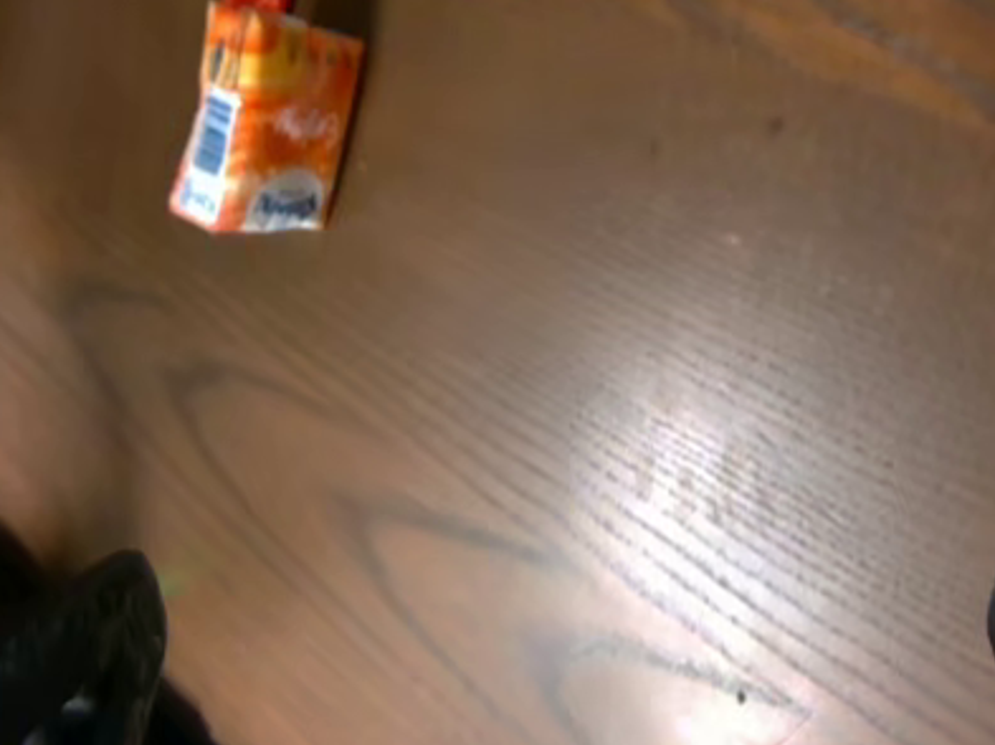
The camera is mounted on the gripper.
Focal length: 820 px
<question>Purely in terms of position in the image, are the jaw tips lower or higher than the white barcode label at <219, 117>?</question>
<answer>lower</answer>
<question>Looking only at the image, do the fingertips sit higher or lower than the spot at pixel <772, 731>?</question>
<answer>higher</answer>
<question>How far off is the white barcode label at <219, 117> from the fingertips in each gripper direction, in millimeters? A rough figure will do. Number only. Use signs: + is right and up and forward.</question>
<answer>[-113, 20, 197]</answer>
